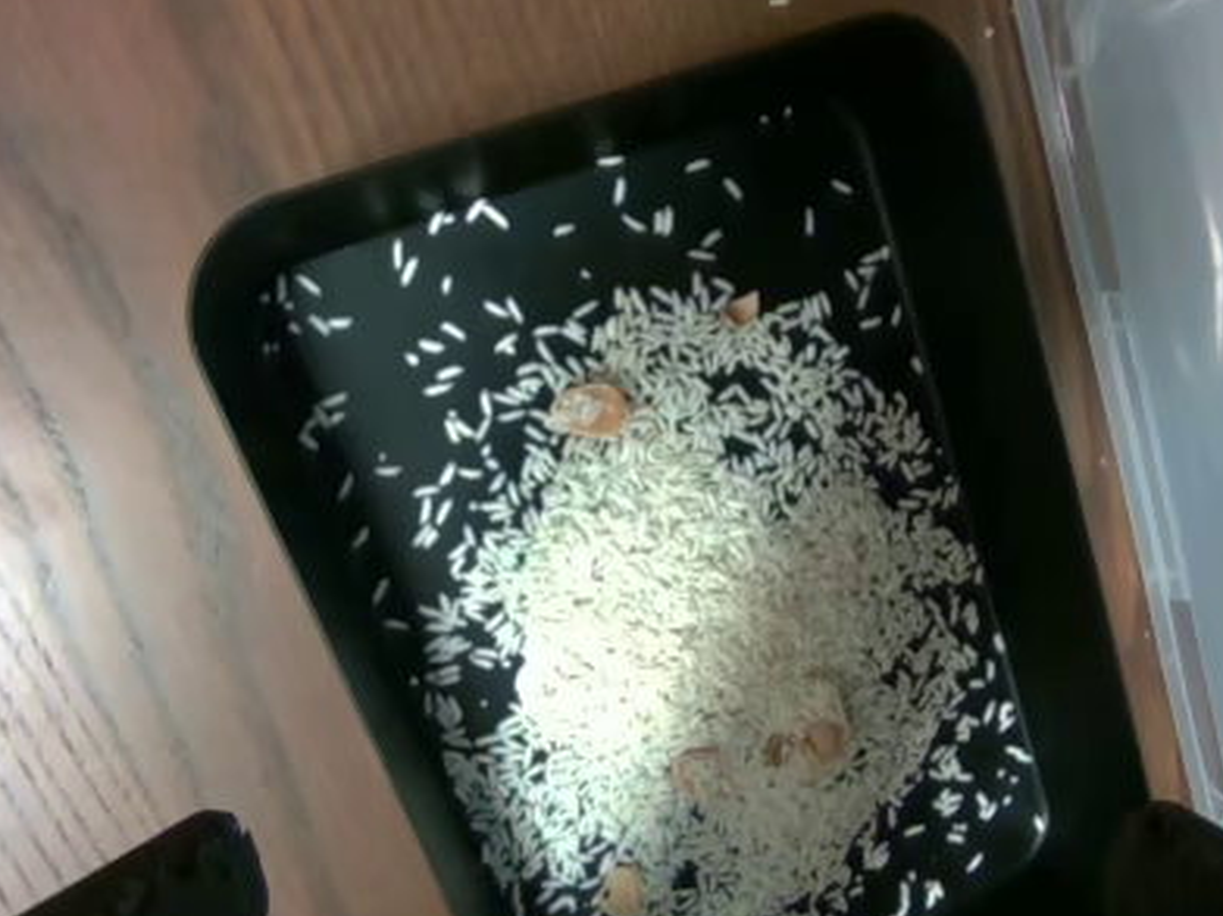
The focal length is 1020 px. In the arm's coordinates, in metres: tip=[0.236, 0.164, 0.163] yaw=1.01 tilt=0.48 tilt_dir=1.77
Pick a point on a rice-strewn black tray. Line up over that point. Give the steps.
Rice-strewn black tray: at (308, 558)
Spot straight below the gripper: (434, 546)
Error right in the image: about -0.031 m
Error up in the image: about 0.000 m
Image right, in the arm's axes = (cos(yaw), sin(yaw)) = (cos(1.01), sin(1.01)) = (0.532, 0.847)
Image up, in the arm's axes = (-sin(yaw), cos(yaw)) = (-0.847, 0.532)
Move = error right * image right + error up * image up = -0.031 * (0.532, 0.847) + 0.000 * (-0.847, 0.532) = (-0.016, -0.026) m
Goal = tip + move = (0.236, 0.164) + (-0.016, -0.026) = (0.220, 0.138) m
Distance to move = sqrt((-0.016)^2 + (-0.026)^2) = 0.031 m
Lined up already (within 0.02 m)? 0.031 >= 0.02, so no
